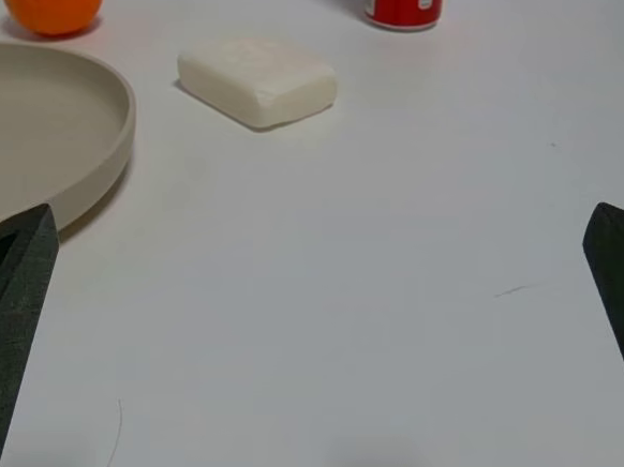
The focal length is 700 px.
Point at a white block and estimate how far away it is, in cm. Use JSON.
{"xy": [260, 78], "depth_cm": 39.7}
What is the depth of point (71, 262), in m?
0.306
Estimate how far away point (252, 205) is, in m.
0.340
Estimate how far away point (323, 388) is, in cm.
25.0
